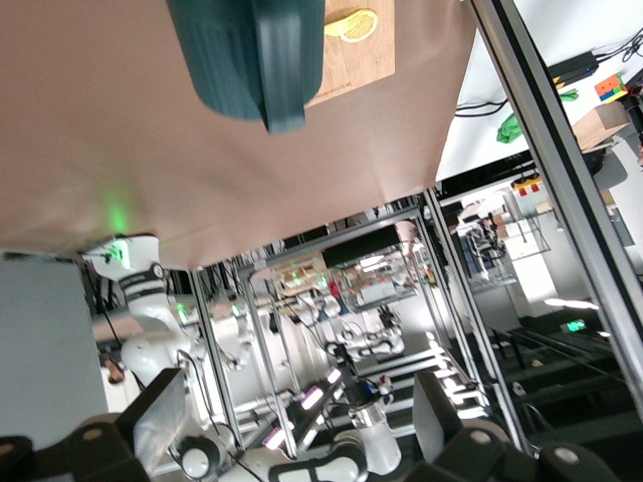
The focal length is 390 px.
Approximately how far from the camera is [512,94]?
523 millimetres

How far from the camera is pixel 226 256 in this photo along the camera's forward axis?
1.840 meters

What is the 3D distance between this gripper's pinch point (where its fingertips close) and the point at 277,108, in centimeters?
13.3

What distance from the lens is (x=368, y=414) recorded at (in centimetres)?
96.0

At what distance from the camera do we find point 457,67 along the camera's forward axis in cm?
79.4

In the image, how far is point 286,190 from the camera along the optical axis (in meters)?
1.204

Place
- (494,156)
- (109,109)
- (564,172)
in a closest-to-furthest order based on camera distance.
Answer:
(564,172) → (109,109) → (494,156)

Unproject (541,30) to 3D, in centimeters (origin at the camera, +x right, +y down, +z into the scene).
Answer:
(43.7, -43.4, 78.0)

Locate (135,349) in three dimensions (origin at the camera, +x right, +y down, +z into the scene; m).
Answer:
(-0.511, 0.283, 1.044)

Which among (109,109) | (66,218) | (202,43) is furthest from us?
(66,218)

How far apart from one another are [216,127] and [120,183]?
265mm

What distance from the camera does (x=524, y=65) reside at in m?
0.507

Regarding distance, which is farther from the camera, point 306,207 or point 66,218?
point 306,207

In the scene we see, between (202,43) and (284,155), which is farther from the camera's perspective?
(284,155)

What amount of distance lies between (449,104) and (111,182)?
2.642ft

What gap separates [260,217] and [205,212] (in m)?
0.275

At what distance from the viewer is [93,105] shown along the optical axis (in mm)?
575

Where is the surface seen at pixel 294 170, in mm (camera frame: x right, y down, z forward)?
(-81, -206, 1069)

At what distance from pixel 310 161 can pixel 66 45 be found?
0.647 m

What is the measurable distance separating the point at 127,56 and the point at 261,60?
0.443m

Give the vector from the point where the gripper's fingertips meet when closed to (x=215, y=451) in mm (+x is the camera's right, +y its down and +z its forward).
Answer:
(-278, 482, 857)

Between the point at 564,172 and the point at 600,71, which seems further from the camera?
the point at 600,71

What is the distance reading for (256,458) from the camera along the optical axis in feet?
3.410

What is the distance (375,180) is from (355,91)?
0.651 metres

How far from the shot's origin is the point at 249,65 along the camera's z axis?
0.175 meters

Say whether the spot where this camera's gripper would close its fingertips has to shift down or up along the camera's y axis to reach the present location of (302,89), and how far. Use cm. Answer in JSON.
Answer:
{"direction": "up", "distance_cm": 13.7}

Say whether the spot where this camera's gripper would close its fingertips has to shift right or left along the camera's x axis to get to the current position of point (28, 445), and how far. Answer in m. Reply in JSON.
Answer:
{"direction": "left", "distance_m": 0.065}
